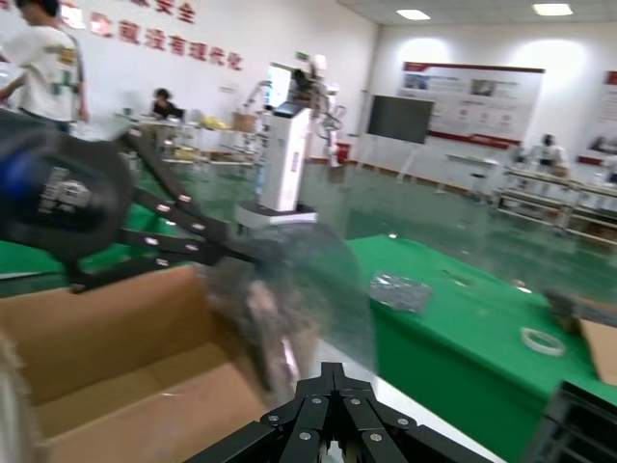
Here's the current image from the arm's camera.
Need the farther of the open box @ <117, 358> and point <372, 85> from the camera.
Point <372, 85> is more distant.
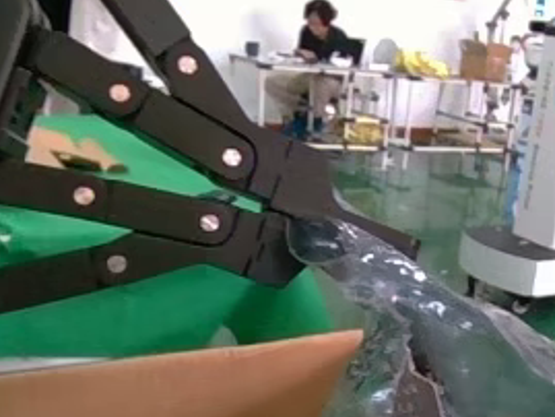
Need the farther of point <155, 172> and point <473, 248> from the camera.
Point <473, 248> is more distant.
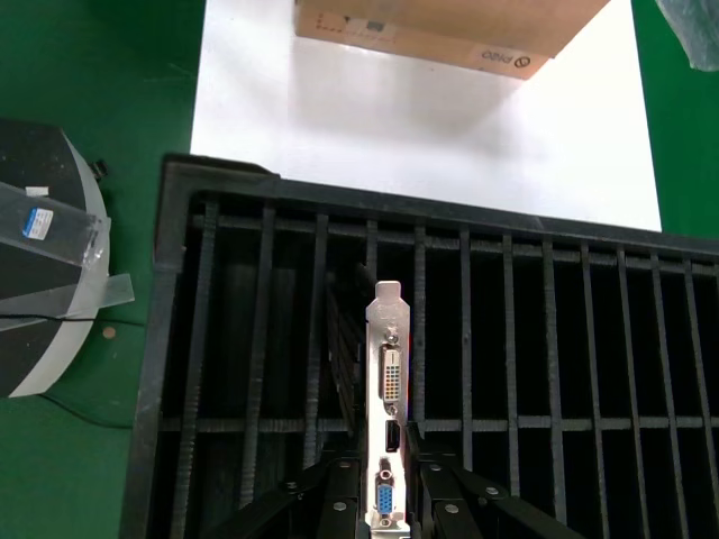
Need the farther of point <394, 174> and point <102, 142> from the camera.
Point <102, 142> is more distant.
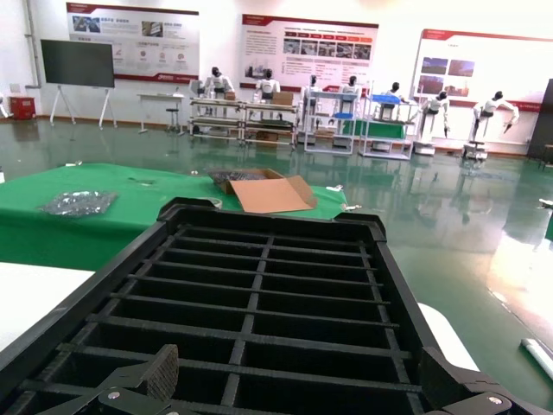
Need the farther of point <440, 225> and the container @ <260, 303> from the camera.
Point <440, 225> is more distant.
